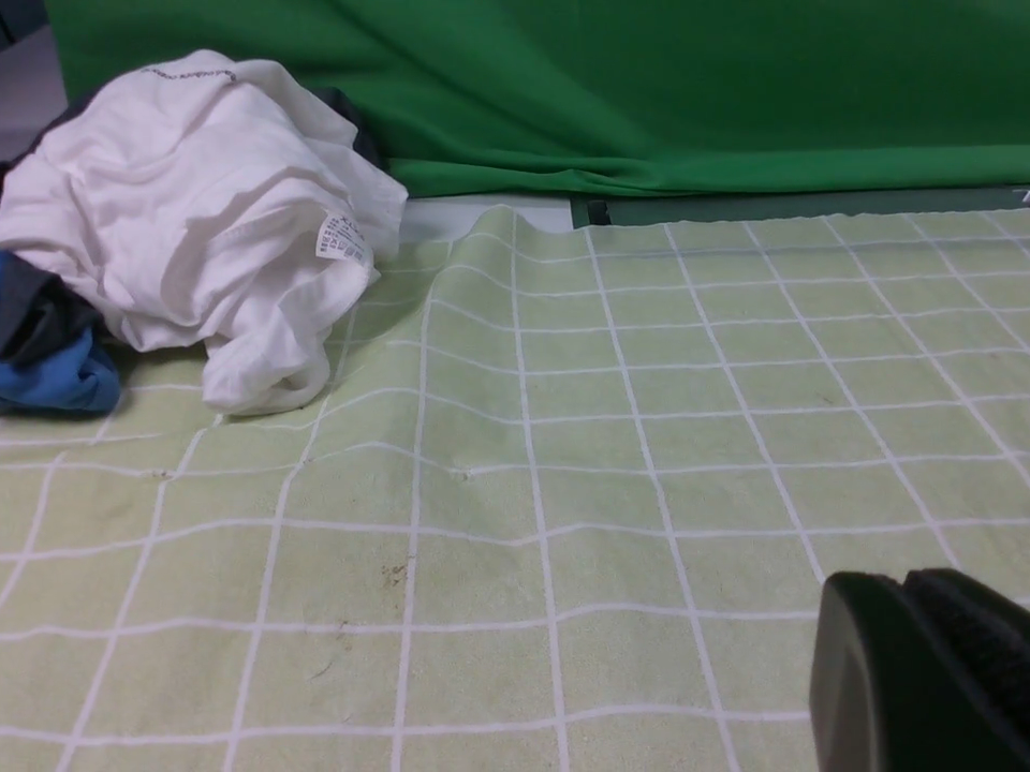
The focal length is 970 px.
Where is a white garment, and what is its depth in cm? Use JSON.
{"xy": [200, 205], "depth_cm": 43.4}
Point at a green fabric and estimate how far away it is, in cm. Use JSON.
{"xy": [524, 94], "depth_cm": 61.1}
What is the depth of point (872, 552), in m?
0.343
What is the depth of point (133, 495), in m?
0.372
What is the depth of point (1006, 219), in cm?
58.3
